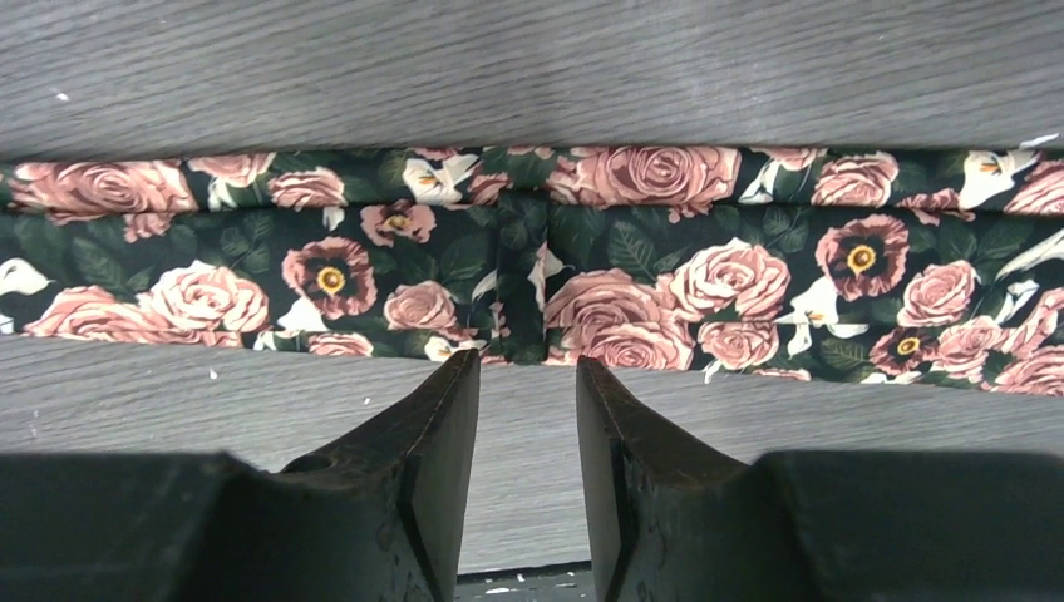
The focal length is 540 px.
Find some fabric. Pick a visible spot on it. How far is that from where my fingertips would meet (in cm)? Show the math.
Where the fingertips would meet: at (524, 364), depth ≈ 14.9 cm
Fabric: at (832, 264), depth ≈ 13.6 cm
Forward = object depth - fingertip depth = 13.6 - 14.9 = -1.3 cm
Right of the fingertips ≈ 7.8 cm
Down from the fingertips ≈ -2.7 cm
Total distance = sqrt(forward^2 + right^2 + down^2) = sqrt((-1.3)^2 + 7.8^2 + (-2.7)^2) = 8.4 cm
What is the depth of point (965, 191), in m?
0.130
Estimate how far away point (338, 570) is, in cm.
5.2
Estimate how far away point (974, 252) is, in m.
0.134
